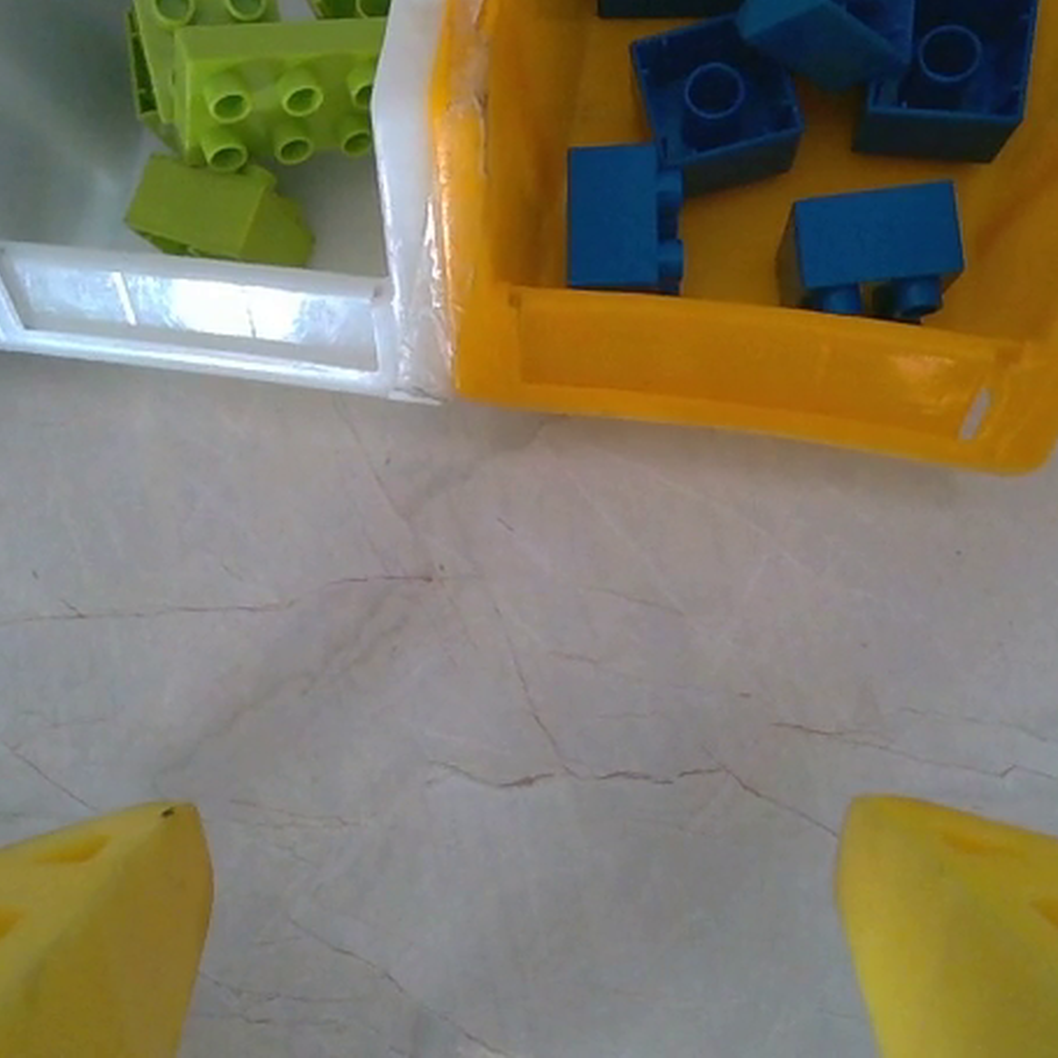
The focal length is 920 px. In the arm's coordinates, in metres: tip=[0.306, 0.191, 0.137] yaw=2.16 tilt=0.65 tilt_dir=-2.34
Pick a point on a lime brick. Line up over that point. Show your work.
Lime brick: pixel (194, 210)
Where the gripper would land: (601, 743)
Error right in the image ≈ -0.089 m
Error up in the image ≈ 0.123 m
Image right, in the arm's axes = (cos(yaw), sin(yaw)) = (cos(2.16), sin(2.16)) = (-0.556, 0.831)
Image up, in the arm's axes = (-sin(yaw), cos(yaw)) = (-0.831, -0.556)
Move = error right × image right + error up × image up = -0.089 × (-0.556, 0.831) + 0.123 × (-0.831, -0.556) = (-0.053, -0.142) m
New position = tip + move = (0.306, 0.191) + (-0.053, -0.142) = (0.253, 0.049) m
Distance to move = √((-0.053)² + (-0.142)²) = 0.152 m
Already lined up (within 0.02 m)? 0.152 ≥ 0.02, so no
